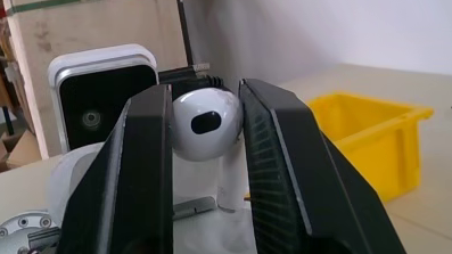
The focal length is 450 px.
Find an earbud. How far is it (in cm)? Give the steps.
Pixel: (204, 125)
Opposite edges: (207, 88), (207, 160)
Size in pixels = 160 − 88 = 72 px
Actual size ≈ 1.5 cm
Distance = focal length × actual size / size in pixels = 450 × 1.5 / 72 = 9.4 cm
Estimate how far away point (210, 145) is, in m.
0.094
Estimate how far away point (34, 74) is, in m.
1.019
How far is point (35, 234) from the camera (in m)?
0.226
